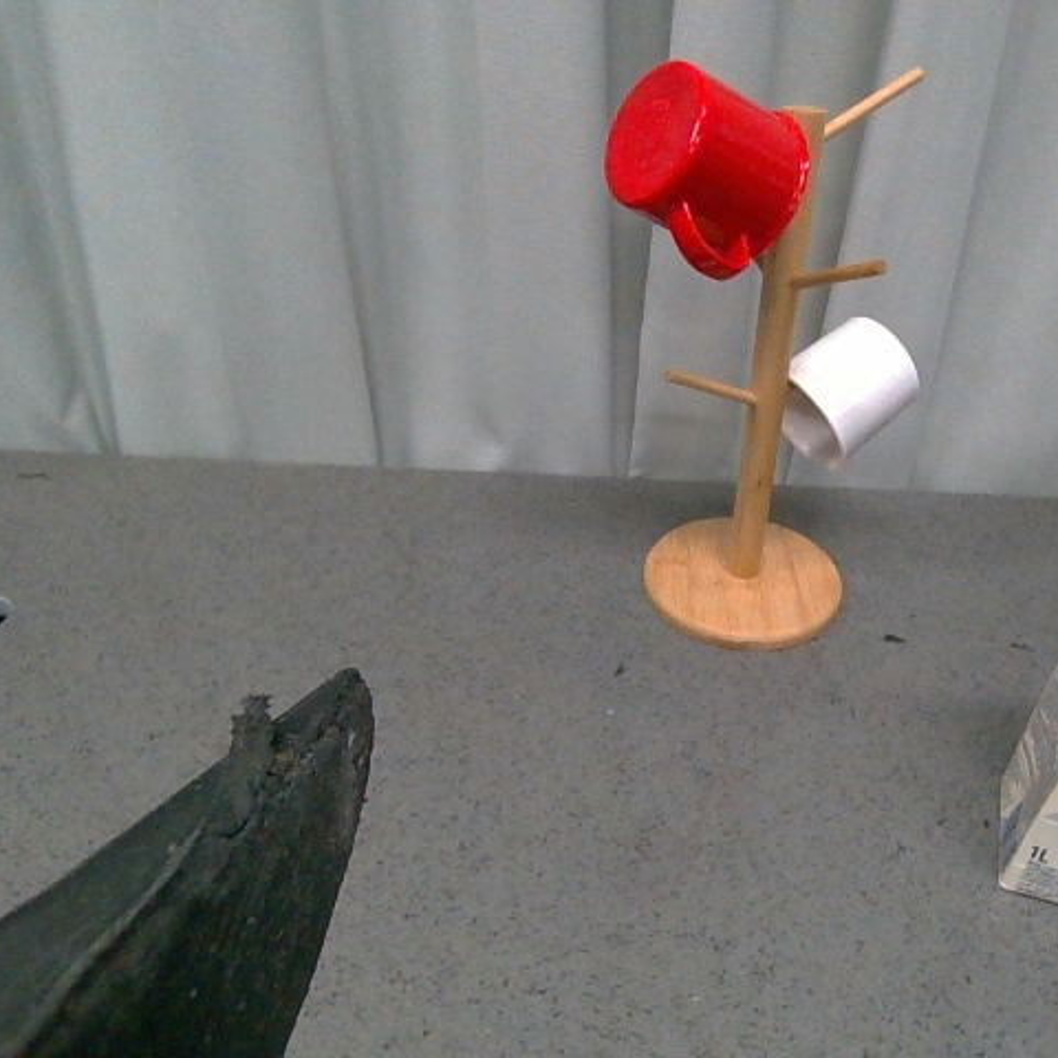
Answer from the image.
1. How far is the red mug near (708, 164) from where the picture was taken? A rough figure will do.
It's about 38 centimetres away.
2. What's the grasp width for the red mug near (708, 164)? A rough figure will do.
My estimate is 9 centimetres.
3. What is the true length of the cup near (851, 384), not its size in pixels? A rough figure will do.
Estimated 9 centimetres.
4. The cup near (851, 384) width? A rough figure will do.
Around 6 centimetres, I'd say.
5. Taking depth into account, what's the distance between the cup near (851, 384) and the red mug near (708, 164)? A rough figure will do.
Best guess: 17 centimetres.
